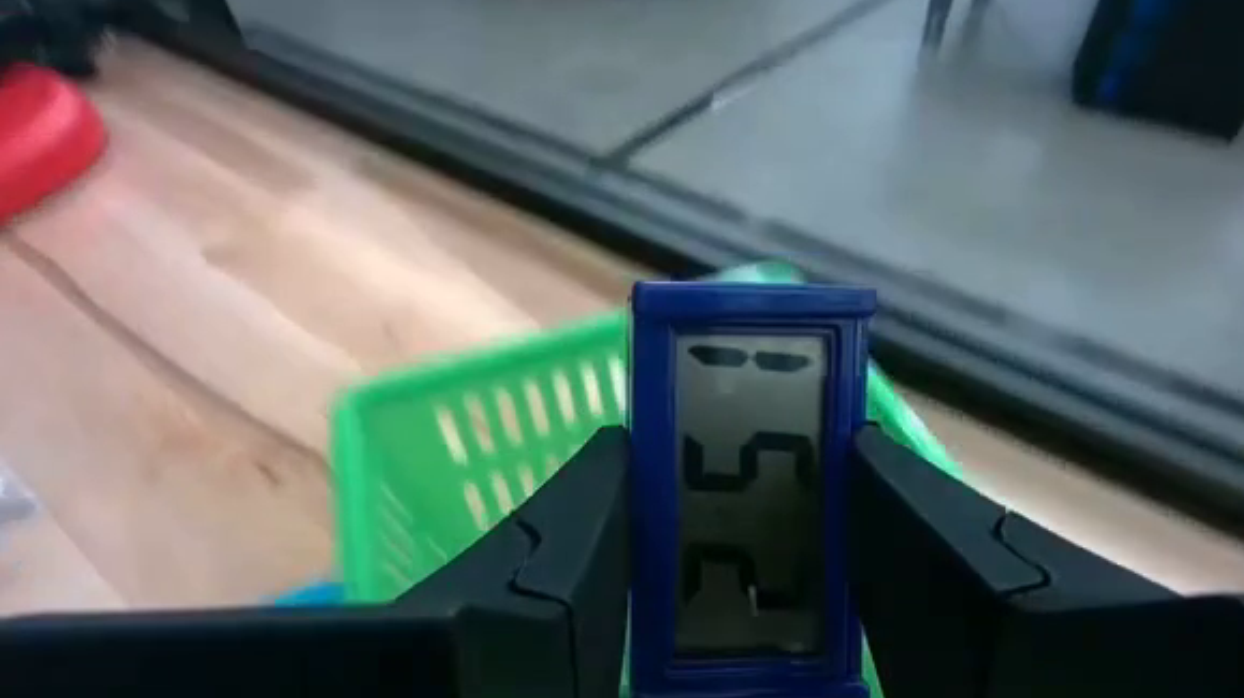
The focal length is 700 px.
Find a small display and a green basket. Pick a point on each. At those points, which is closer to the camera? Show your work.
Small display: pixel (753, 379), depth ≈ 10.0 cm
Green basket: pixel (460, 428), depth ≈ 16.4 cm
Compare the depths: 10.0 < 16.4
Closer to the camera: small display
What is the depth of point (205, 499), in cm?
19.9
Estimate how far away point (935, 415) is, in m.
0.22
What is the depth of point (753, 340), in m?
0.10
